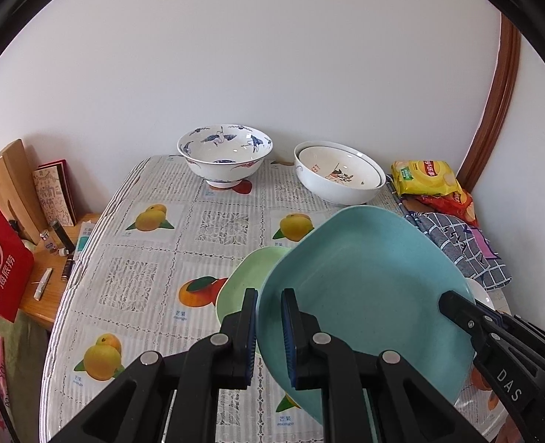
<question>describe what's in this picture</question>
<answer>A black gripper is holding a teal dish over a table with a fruit-print cloth, with bowls, a pale green dish and some packets also on the table.</answer>
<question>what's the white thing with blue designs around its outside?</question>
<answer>It's a bowl.</answer>
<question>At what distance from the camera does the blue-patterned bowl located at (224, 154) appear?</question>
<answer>It's roughly 480 millimeters from the lens.</answer>
